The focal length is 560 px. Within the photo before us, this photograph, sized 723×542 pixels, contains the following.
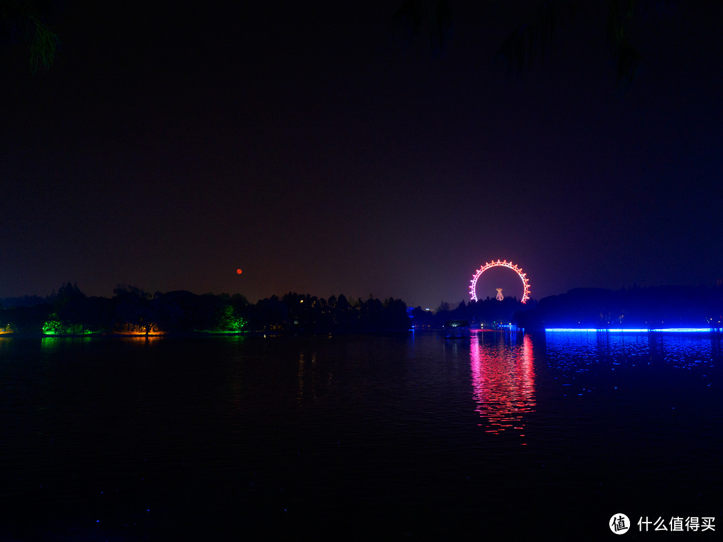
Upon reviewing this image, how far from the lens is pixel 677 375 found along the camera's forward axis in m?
44.0

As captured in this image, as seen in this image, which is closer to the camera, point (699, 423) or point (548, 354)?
point (699, 423)

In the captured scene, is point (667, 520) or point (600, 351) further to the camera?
point (600, 351)

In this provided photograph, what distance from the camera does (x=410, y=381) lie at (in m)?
39.3

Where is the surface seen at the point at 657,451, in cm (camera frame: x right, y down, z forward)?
(975, 594, 1830)

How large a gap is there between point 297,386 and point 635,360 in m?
41.9

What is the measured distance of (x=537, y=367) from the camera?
5153 cm

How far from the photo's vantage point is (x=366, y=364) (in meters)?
56.5

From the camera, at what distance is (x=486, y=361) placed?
6028 cm

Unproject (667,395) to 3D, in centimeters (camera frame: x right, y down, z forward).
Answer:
(1763, 717, 3206)

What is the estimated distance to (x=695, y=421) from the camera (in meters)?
23.7

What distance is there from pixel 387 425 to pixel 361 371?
83.8 feet

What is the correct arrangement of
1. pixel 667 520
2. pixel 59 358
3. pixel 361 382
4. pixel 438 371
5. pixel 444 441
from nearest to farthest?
pixel 667 520 < pixel 444 441 < pixel 361 382 < pixel 438 371 < pixel 59 358

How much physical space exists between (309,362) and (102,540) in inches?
1956

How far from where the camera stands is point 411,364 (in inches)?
2218

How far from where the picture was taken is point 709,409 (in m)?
26.6

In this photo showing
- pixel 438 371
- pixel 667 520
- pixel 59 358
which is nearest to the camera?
pixel 667 520

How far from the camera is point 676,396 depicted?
31438mm

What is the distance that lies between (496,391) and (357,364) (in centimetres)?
2456

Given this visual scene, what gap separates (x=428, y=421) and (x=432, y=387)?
12182mm

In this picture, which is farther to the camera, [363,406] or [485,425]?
[363,406]

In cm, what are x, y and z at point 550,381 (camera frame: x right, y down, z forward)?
(1347, 784, 3956)

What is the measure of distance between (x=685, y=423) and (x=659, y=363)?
36.8m
